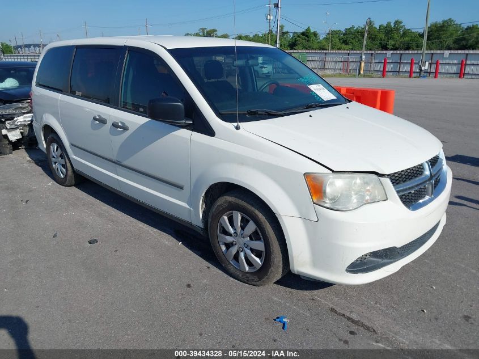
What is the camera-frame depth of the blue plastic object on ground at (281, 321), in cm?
293.0
